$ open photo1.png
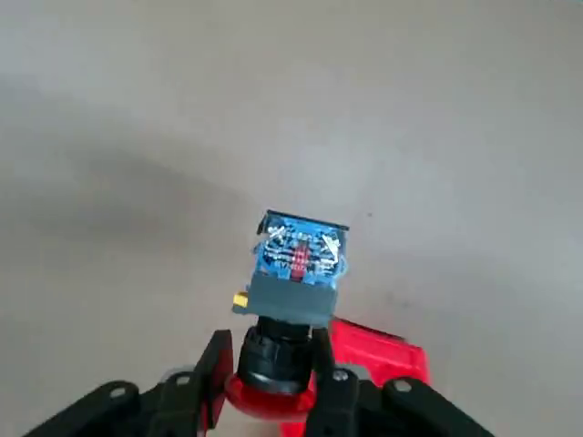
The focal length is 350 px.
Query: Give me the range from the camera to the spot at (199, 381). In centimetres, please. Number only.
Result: 11
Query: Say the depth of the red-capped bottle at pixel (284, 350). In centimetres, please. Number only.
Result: 13
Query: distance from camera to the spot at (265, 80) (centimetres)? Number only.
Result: 34
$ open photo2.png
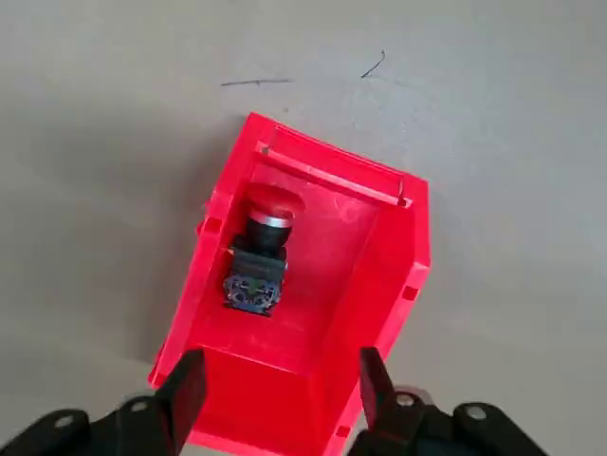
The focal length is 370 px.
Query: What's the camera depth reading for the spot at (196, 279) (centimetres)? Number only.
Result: 18
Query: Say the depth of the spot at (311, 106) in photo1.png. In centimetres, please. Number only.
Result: 35
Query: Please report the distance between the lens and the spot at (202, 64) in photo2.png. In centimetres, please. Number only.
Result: 22
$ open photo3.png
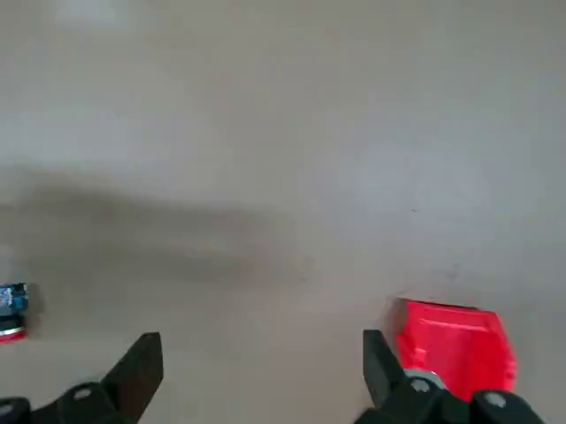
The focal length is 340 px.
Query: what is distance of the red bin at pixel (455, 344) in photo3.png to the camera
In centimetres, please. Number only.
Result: 45
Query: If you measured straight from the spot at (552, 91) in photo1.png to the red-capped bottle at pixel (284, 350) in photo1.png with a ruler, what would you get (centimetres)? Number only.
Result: 42
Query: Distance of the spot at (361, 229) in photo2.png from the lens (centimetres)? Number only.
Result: 24
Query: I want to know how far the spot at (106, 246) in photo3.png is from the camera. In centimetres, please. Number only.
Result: 48
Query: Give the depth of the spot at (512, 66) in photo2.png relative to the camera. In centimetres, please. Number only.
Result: 23
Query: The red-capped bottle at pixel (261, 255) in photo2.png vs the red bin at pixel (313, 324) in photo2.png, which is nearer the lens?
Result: red-capped bottle
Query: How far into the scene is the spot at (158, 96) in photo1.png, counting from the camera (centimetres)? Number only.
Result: 32
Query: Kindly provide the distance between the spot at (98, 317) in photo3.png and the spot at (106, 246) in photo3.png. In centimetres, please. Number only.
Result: 10
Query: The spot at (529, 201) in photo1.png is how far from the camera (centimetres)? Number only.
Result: 40
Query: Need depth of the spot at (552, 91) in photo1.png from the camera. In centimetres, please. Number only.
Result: 38
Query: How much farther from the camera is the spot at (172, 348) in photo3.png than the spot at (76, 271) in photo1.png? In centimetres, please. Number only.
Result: 14
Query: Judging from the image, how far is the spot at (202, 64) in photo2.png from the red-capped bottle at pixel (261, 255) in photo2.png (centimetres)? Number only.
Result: 12
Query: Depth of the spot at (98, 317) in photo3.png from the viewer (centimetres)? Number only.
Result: 49
